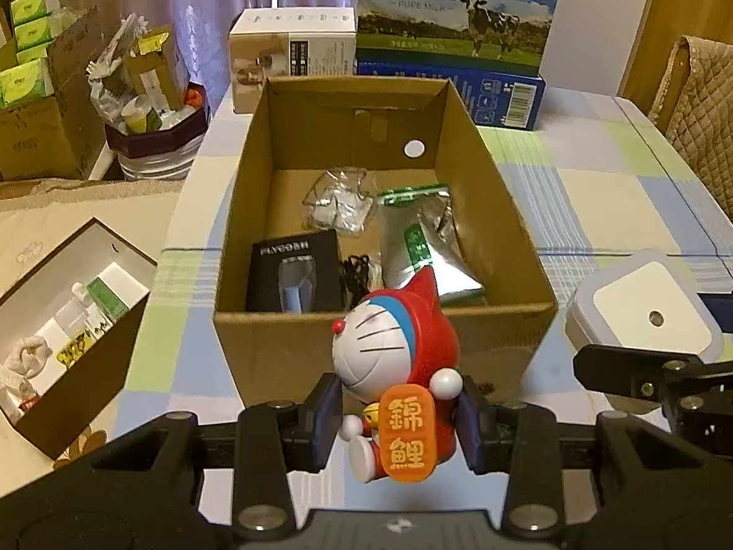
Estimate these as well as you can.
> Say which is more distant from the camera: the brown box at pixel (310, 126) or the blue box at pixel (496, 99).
The blue box
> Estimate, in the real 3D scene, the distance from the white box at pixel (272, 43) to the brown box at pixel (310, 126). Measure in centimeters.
17 centimeters
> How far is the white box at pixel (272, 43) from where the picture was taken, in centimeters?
55 centimeters
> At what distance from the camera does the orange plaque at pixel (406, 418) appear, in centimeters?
13 centimeters
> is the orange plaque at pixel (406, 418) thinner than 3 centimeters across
Yes
